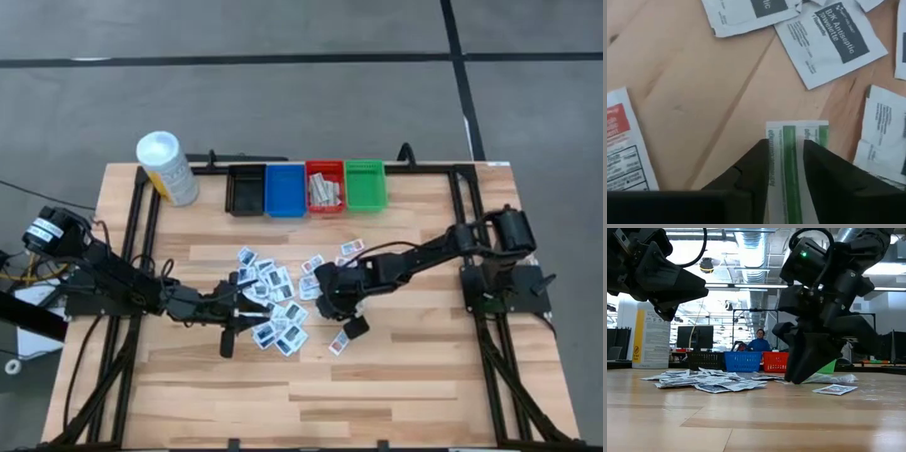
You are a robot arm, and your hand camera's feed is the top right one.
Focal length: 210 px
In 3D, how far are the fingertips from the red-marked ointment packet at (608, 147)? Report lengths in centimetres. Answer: around 8.9 cm
